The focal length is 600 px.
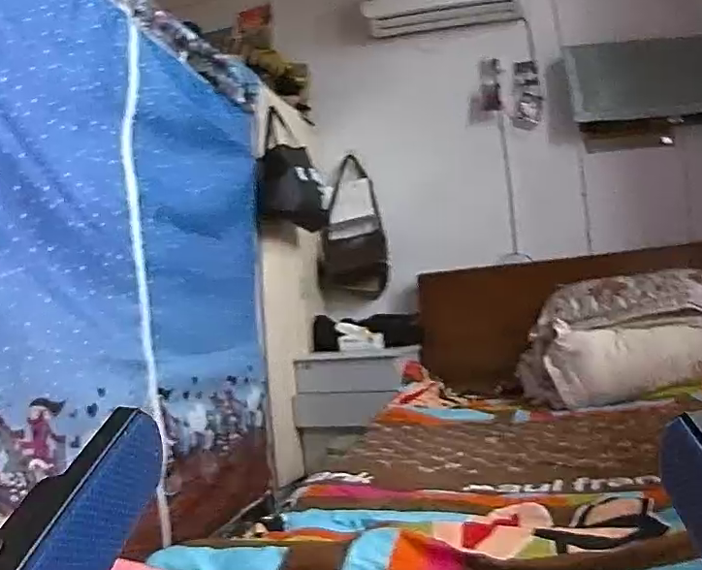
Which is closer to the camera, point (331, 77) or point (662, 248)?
point (662, 248)

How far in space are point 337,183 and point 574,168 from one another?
3.648 feet

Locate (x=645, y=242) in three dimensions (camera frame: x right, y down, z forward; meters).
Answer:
(1.297, -0.173, 2.412)

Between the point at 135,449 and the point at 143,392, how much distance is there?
1.256m

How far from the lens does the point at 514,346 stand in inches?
93.54

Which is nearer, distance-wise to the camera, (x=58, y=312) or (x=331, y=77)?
(x=58, y=312)

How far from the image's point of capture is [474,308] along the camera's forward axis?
2490 mm

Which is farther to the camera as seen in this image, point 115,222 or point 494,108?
point 494,108

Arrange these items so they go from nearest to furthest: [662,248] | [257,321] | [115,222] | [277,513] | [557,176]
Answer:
[277,513] → [115,222] → [257,321] → [662,248] → [557,176]

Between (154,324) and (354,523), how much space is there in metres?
0.742

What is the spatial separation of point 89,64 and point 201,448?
3.215 ft

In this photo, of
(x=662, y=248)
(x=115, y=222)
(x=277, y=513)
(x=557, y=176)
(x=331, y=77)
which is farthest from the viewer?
(x=331, y=77)

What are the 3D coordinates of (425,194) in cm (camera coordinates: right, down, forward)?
(34.1, -41.8, 272.5)

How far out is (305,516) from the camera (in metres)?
0.905

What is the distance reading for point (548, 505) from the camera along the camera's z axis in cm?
84.6

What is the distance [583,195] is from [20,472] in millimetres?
2401

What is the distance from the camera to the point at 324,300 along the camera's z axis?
2764 millimetres

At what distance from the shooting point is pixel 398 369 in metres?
2.264

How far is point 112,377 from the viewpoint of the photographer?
3.904ft

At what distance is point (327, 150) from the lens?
9.444 feet

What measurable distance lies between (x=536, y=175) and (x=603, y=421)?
4.529 ft

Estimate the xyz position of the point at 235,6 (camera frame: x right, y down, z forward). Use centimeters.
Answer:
(-69.1, -157.9, 311.9)

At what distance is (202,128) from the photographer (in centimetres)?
170.7
